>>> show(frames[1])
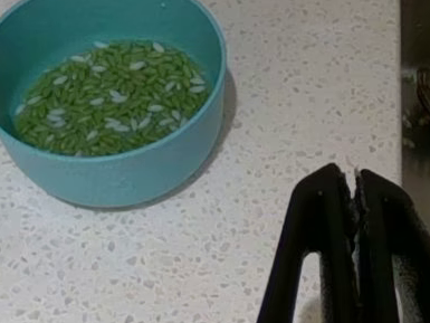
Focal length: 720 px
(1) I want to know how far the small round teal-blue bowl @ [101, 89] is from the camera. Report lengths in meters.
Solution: 0.375
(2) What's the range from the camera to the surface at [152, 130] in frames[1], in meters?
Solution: 0.357
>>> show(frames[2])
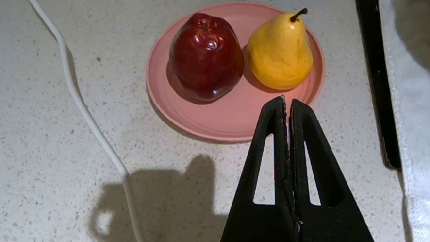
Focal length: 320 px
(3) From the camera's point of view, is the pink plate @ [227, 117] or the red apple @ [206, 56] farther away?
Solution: pink plate
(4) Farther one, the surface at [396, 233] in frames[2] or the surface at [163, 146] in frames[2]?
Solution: surface at [163, 146] in frames[2]
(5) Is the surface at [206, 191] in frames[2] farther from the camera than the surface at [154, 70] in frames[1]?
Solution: no
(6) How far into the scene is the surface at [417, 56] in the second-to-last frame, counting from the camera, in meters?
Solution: 0.641
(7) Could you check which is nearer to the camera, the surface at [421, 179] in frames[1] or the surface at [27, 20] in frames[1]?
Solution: surface at [27, 20] in frames[1]
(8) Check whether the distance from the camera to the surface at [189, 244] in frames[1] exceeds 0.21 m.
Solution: yes
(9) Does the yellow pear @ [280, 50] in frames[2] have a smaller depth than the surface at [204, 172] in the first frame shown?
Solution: yes
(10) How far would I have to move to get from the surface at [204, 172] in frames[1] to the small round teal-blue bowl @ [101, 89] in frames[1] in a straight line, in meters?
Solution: 0.068
